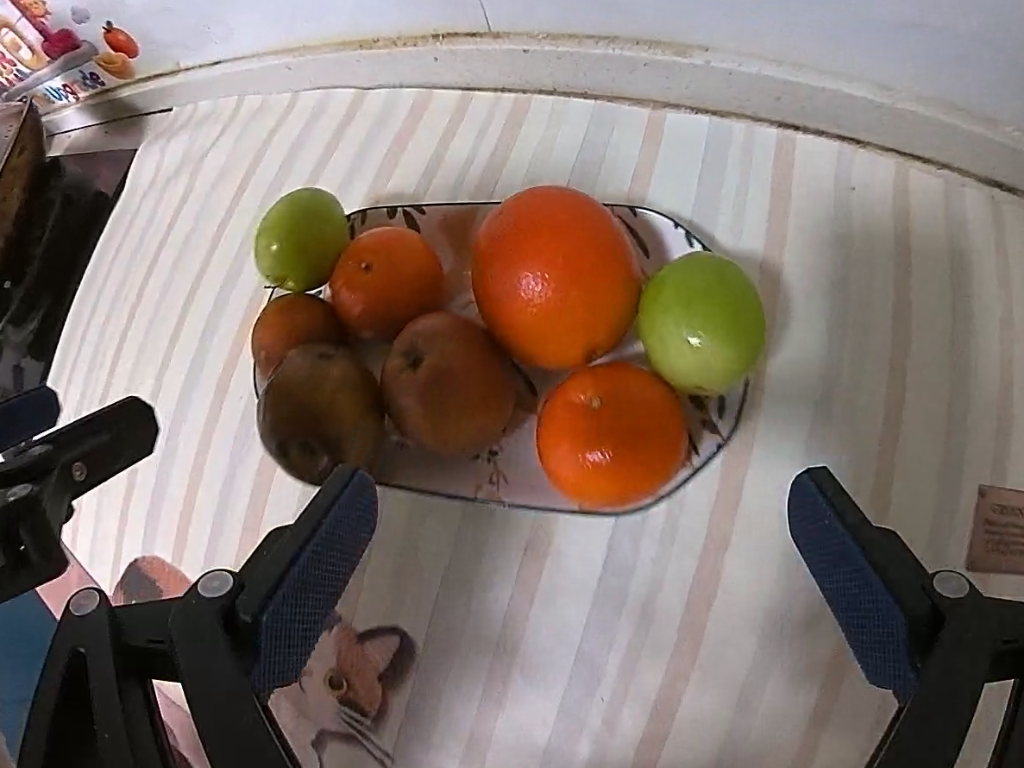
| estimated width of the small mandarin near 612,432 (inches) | 2.5 |
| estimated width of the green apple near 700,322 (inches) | 2.1 |
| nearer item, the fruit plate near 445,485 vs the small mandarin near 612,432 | small mandarin |
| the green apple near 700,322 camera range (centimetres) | 20.7 |
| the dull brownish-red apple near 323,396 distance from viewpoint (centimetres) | 20.9 |
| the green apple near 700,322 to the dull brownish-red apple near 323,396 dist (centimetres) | 16.1 |
